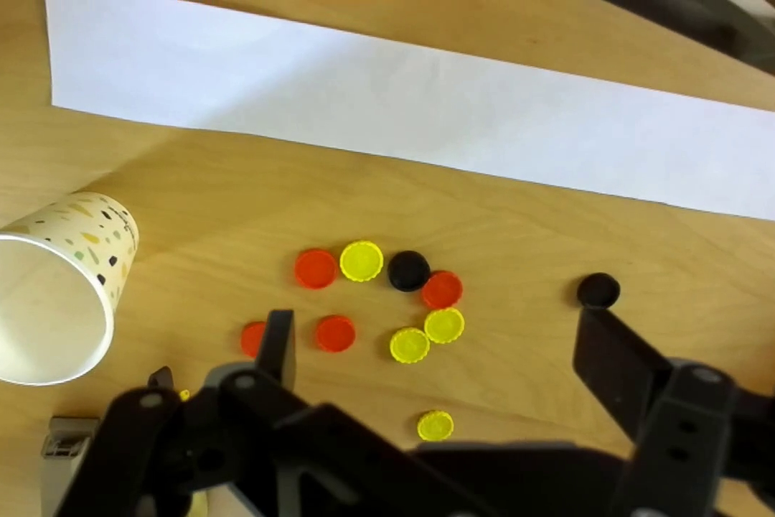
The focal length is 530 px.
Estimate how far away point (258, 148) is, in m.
0.35
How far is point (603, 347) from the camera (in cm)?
14.5
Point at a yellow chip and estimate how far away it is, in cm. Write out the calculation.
Pixel: (443, 327)
Endpoints: (424, 329), (464, 322)
Size in the image = √((464 − 424)² + (329 − 322)²) = 41 px
True size ≈ 3.3 cm
Distance from the camera = focal length × true size ÷ size in the image = 530 × 3.3 ÷ 41 = 42.7 cm
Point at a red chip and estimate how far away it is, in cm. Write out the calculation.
Pixel: (443, 289)
Endpoints: (427, 305), (456, 276)
Size in the image = √((456 − 427)² + (305 − 276)²) = 41 px
True size ≈ 3.2 cm
Distance from the camera = focal length × true size ÷ size in the image = 530 × 3.2 ÷ 41 = 41.4 cm
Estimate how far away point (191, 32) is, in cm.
31.9
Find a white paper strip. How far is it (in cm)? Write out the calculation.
Pixel: (162, 62)
Endpoints: (413, 159), (431, 48)
Size in the image = √((431 − 413)² + (159 − 48)²) = 112 px
True size ≈ 7.1 cm
Distance from the camera = focal length × true size ÷ size in the image = 530 × 7.1 ÷ 112 = 33.6 cm
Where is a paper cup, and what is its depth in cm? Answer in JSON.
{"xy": [25, 282], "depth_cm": 31.9}
